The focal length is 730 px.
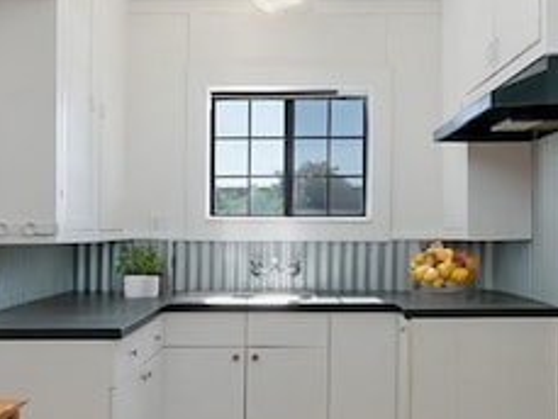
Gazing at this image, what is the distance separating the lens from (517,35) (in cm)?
271

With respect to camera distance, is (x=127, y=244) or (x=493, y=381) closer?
(x=493, y=381)

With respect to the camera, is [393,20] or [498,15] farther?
[393,20]

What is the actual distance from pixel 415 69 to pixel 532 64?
145 cm

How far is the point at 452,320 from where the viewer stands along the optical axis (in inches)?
122

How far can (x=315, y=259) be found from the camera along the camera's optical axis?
13.2 ft

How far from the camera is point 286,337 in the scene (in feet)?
11.1

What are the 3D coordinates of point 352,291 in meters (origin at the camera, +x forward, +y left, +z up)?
(4.00, -0.40, -0.45)

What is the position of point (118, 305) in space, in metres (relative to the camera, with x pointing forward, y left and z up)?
(3.26, 0.71, -0.43)

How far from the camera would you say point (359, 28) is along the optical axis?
401cm

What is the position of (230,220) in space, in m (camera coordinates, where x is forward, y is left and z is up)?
(4.00, 0.26, -0.06)

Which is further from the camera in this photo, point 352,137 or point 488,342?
point 352,137

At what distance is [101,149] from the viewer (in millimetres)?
3501

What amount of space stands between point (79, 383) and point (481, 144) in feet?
7.14

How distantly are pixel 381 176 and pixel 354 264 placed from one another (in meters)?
0.50

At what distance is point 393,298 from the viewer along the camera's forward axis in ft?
11.9

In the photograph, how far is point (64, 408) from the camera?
8.19ft

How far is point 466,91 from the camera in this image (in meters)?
3.44

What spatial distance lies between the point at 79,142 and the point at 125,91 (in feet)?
2.92

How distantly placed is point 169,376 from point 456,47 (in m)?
2.11

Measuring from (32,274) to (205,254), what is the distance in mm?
971
